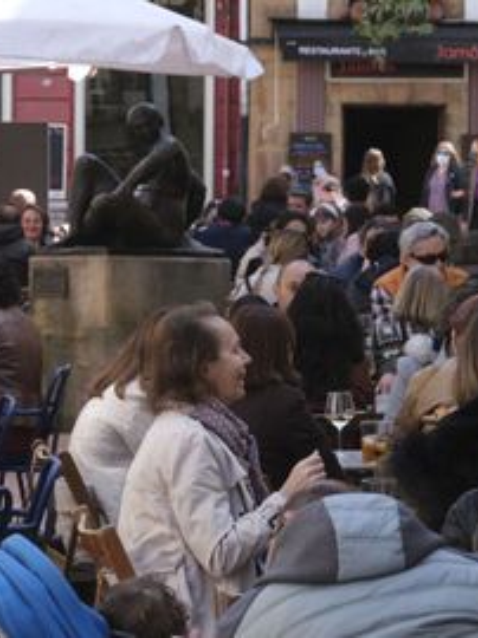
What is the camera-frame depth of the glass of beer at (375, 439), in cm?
998.4
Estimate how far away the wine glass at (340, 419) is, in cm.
1091.4
